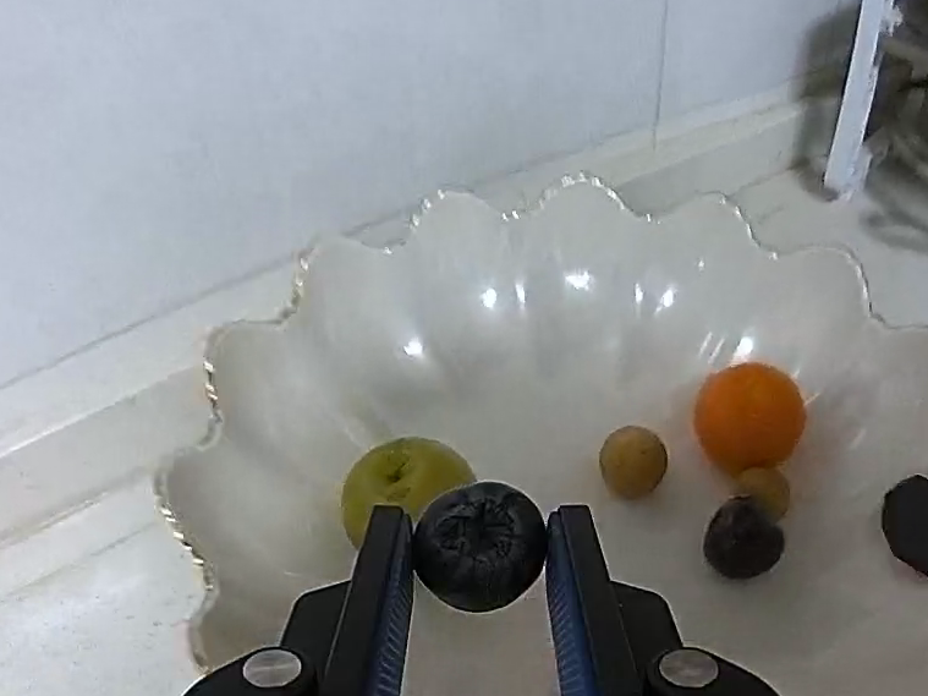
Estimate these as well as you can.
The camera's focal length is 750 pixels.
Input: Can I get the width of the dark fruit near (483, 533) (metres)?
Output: Approximately 0.021 m.
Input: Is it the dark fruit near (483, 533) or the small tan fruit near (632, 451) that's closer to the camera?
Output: The dark fruit, by the look of it.
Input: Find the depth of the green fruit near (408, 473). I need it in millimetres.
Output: 240 mm.
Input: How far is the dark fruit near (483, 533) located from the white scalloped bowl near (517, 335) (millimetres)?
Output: approx 224 mm
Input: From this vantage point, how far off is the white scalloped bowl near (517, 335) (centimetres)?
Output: Somewhere near 33.4 cm.
